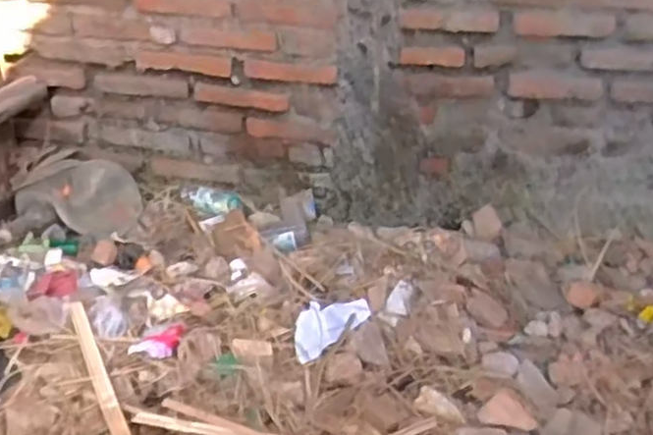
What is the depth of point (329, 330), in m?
1.257
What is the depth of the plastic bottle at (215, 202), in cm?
157.3
